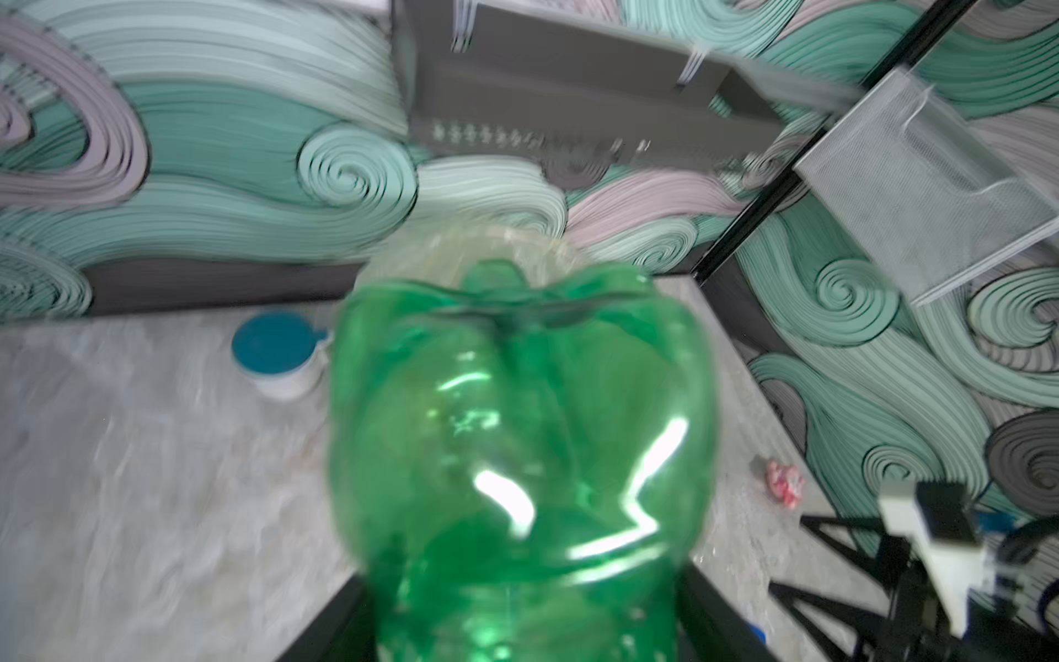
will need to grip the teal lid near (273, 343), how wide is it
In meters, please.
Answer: 0.083
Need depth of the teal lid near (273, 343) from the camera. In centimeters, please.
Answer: 43.9
